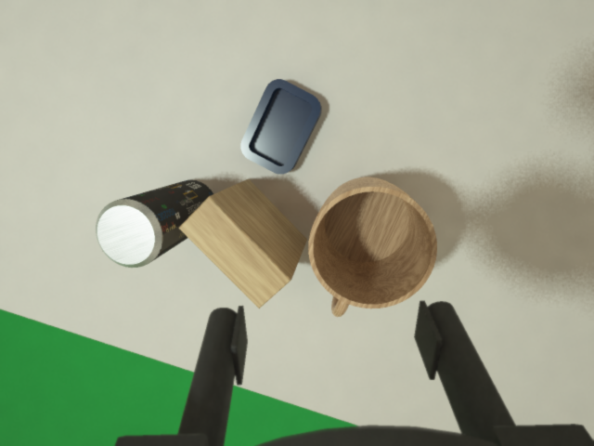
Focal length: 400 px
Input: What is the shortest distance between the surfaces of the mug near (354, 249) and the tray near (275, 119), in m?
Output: 0.045 m
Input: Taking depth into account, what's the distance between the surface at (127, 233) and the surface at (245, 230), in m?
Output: 0.086 m
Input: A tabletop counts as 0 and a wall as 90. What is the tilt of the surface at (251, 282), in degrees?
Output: 0 degrees
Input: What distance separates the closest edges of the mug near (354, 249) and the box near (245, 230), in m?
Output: 0.015 m
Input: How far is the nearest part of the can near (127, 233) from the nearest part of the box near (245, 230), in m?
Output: 0.009 m
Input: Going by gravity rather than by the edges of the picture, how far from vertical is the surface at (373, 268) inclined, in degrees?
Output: 4 degrees
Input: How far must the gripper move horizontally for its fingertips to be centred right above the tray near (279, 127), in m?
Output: 0.092 m
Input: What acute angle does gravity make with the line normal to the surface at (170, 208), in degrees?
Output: 90 degrees
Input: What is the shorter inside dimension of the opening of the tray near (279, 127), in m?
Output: 0.040 m
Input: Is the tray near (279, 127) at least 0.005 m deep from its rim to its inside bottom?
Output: Yes
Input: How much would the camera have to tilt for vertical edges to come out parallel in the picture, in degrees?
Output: 75 degrees
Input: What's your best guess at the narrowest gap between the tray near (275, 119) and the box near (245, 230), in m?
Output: 0.021 m
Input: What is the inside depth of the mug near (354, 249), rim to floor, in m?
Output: 0.096 m
